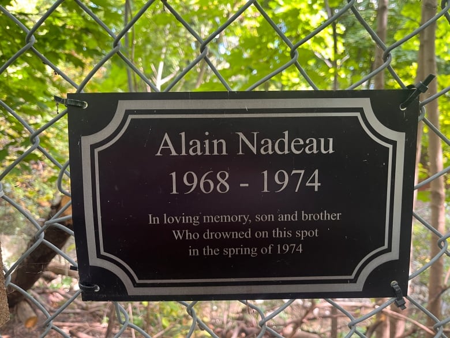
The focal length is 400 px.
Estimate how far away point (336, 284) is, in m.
0.321
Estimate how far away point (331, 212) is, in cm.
31.0
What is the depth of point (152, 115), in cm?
29.8
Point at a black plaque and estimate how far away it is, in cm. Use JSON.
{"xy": [241, 193], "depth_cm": 30.7}
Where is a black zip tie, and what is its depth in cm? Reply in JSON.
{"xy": [417, 91], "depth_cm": 29.8}
